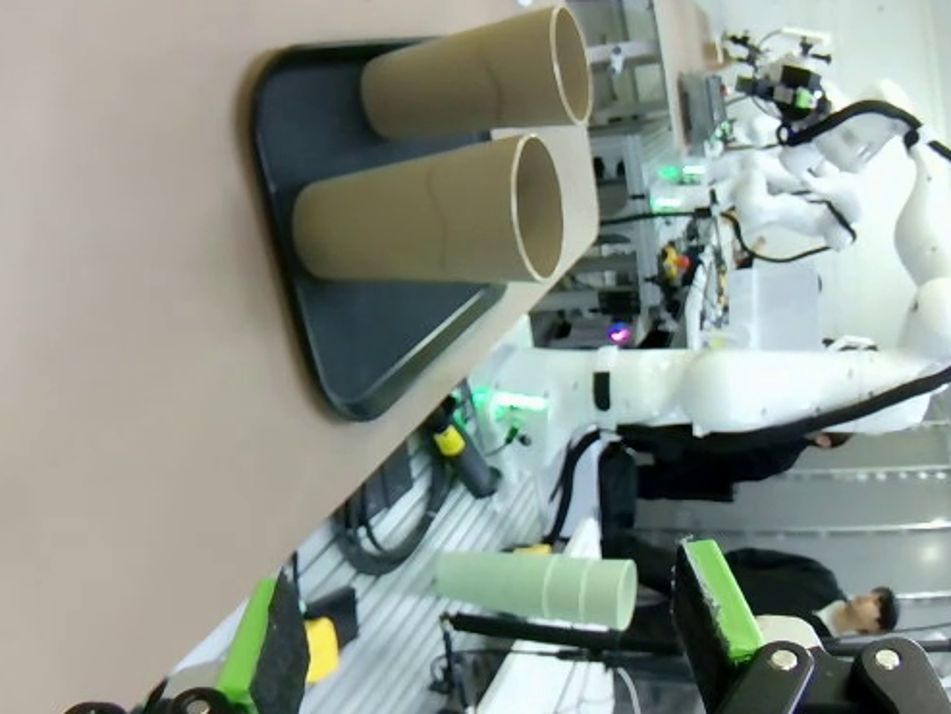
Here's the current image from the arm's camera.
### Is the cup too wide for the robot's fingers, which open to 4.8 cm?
Yep.

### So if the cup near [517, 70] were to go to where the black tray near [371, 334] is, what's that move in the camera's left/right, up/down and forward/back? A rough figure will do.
Left by 10 cm; down by 18 cm; forward by 7 cm.

